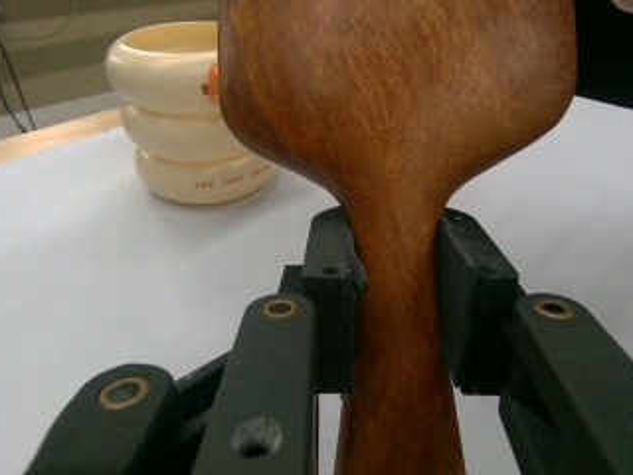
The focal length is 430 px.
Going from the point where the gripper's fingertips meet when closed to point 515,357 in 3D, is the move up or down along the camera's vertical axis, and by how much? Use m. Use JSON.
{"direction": "down", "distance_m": 0.018}

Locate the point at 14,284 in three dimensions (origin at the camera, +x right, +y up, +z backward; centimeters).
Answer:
(-16.7, -2.6, -25.0)

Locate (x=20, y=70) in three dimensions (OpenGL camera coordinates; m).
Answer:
(-0.853, 0.485, -1.298)

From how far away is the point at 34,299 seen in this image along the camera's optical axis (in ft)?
0.79

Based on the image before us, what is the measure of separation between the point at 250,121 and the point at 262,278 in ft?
0.54

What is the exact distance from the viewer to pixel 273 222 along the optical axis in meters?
0.29

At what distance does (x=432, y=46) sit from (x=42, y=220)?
11.61 inches

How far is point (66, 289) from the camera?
245mm

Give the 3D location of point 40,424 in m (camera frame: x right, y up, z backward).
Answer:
(-0.113, -0.077, -0.183)

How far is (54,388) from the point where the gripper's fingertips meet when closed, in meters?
0.17

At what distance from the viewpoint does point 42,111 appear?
1381 mm

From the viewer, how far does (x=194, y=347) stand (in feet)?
0.69

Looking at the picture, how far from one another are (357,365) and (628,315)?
0.20 meters

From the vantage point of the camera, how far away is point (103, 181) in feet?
1.10

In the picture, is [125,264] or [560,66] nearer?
[560,66]

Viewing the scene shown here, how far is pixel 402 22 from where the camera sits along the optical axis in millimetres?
85

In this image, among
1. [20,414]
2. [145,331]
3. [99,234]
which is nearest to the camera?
[20,414]

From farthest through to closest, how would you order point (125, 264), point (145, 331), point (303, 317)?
point (125, 264)
point (145, 331)
point (303, 317)

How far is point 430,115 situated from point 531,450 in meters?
0.06

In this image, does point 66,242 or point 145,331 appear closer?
point 145,331

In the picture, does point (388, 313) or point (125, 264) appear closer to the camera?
point (388, 313)

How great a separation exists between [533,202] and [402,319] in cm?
25.9

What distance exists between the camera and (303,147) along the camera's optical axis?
0.09 metres

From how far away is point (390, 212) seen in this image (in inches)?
3.41

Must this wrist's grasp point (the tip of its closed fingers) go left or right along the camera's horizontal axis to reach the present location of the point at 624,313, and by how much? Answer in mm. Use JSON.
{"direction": "right", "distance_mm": 145}

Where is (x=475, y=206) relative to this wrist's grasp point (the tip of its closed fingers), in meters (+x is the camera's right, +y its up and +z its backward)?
(0.095, 0.024, -0.186)

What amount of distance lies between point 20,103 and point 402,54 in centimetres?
156.8
